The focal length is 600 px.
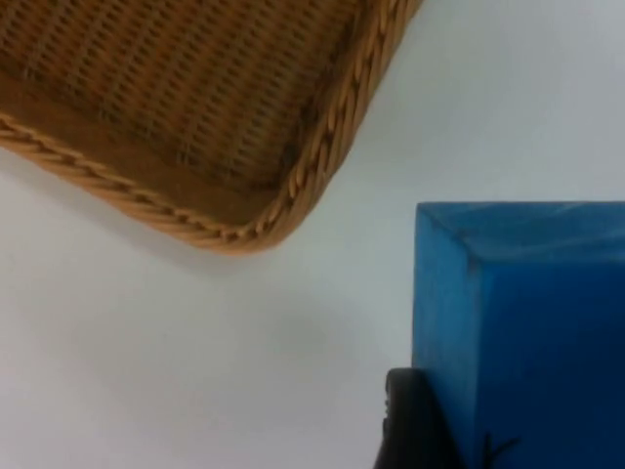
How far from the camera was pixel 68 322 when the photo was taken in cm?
31.4

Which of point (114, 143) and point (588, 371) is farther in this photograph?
point (114, 143)

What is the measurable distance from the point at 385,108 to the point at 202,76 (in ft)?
0.314

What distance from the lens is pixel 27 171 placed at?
32.7 centimetres

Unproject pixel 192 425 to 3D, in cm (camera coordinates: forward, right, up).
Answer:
(30.0, -6.2, -8.9)

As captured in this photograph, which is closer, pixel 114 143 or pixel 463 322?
pixel 463 322

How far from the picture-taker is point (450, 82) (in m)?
0.306

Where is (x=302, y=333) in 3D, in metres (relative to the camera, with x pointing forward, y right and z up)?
(0.300, -0.007, -0.044)

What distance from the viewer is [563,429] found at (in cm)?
8.1

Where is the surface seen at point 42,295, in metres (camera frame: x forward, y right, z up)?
(0.317, -0.144, -0.026)

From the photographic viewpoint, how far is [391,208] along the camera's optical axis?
302 millimetres

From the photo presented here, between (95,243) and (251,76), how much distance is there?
12.0cm

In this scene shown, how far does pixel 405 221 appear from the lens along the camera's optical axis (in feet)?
0.986

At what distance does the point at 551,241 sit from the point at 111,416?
0.893 feet

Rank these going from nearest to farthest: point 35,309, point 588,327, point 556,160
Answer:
point 588,327
point 556,160
point 35,309

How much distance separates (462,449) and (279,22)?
0.876ft

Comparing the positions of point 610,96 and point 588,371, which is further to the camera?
point 610,96

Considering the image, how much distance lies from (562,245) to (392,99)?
0.775 feet

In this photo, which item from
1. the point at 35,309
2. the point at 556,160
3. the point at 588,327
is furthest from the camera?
the point at 35,309

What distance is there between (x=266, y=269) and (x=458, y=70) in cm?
14.1

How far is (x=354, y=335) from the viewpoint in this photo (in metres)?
0.296

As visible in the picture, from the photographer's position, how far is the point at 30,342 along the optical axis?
315 mm

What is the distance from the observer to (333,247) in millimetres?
303
